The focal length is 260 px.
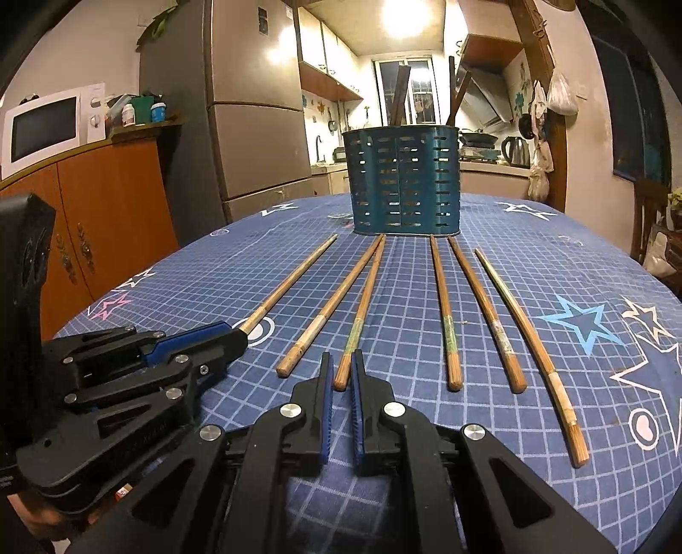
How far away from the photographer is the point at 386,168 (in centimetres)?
28.8

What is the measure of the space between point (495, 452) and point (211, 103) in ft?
3.194

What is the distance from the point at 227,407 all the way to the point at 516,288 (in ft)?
0.714

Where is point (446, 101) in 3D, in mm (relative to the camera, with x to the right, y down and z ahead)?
(1337, -2371, 2473)

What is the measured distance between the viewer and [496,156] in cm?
154.3

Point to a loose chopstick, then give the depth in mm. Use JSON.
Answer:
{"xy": [328, 311], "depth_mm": 174}

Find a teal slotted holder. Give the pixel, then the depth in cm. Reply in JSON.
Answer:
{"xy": [404, 183], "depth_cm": 28.9}

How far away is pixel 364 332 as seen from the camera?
6.20 inches

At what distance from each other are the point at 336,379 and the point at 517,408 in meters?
0.088

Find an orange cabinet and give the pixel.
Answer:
(106,221)

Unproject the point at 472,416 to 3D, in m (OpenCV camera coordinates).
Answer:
(0.057, 0.054, 0.093)

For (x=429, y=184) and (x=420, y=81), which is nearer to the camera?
(x=429, y=184)

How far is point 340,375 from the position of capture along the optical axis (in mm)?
123

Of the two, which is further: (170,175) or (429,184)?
(170,175)

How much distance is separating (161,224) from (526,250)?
101.6 cm

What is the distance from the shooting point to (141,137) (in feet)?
1.936

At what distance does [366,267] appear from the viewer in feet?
0.803

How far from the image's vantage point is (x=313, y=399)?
0.092m

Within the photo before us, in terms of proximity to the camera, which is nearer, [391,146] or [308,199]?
[391,146]

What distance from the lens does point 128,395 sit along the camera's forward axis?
0.242 ft
